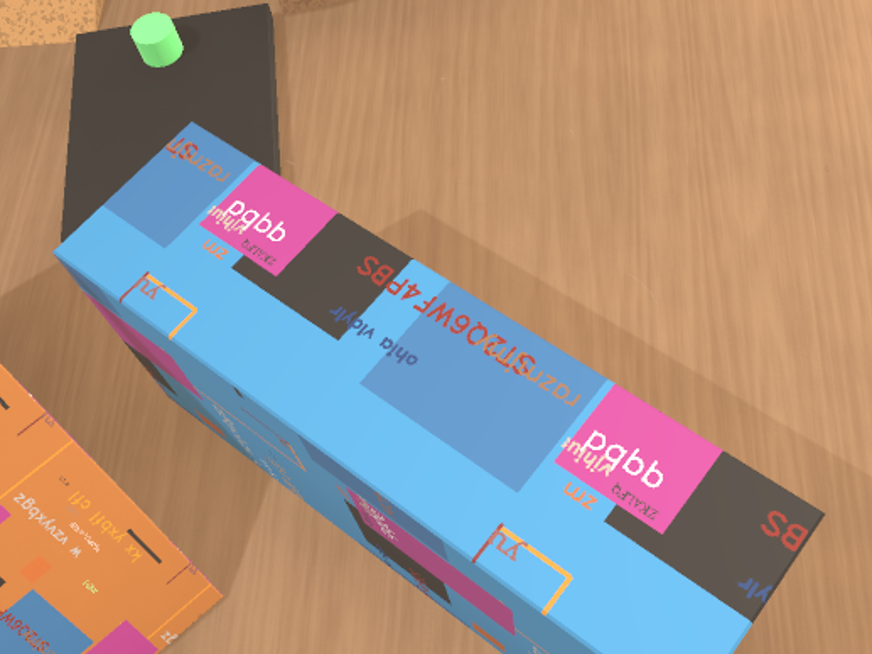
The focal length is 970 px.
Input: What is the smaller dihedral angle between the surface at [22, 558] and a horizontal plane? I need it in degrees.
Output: 60 deg
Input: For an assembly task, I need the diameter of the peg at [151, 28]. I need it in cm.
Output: 1.9cm
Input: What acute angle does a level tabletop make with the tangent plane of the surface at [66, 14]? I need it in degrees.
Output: 21 deg
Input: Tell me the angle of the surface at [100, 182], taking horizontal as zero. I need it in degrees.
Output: 0 deg
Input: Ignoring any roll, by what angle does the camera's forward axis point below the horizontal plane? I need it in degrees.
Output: 59 deg
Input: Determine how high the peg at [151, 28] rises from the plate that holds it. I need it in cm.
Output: 1.3cm
